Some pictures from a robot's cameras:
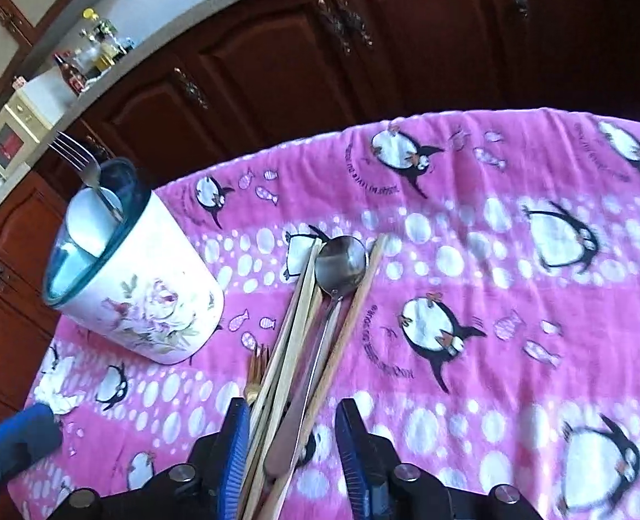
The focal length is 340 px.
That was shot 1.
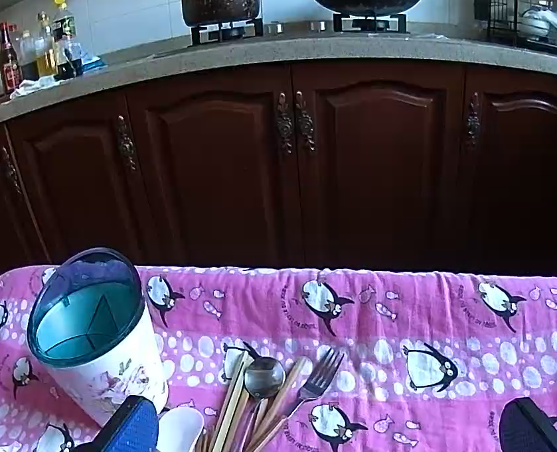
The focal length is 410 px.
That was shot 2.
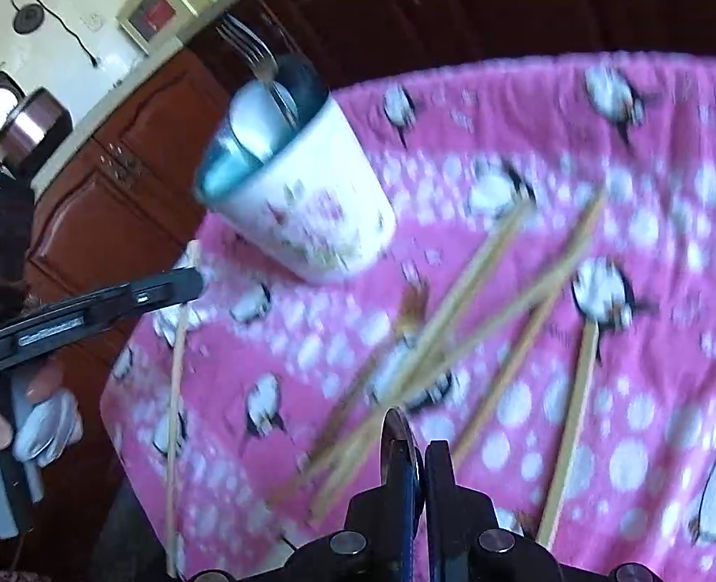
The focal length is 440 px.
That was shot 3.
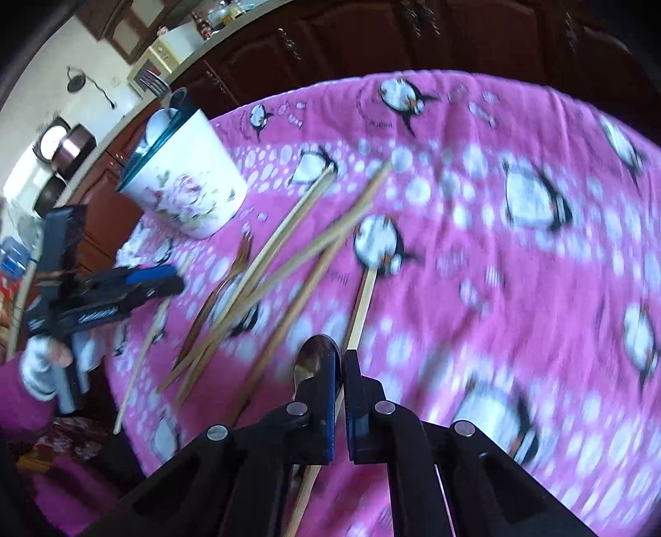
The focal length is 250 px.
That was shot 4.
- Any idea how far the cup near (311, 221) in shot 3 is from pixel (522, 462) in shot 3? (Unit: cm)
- 19.5 centimeters.
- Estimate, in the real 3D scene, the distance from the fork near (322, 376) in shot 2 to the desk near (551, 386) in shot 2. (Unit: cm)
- 23.6 centimeters.
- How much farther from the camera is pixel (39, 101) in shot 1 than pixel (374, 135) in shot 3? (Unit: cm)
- 55.8 centimeters.
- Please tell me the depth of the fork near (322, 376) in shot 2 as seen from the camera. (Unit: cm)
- 38.5 centimeters.
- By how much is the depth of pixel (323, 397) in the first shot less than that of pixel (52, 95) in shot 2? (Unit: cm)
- 72.3 centimeters.
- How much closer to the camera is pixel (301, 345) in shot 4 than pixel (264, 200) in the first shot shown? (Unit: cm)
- 15.4 centimeters.
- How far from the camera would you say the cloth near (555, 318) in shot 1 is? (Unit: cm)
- 16.2 centimeters.
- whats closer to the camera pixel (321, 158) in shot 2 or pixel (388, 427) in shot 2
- Pixel (388, 427) in shot 2.
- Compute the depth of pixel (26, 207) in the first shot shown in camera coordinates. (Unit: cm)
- 90.5 centimeters.
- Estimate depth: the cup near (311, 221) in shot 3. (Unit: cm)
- 28.8 centimeters.
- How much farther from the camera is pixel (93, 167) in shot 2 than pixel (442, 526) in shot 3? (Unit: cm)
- 94.1 centimeters.
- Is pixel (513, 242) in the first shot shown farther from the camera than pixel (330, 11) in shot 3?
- No.
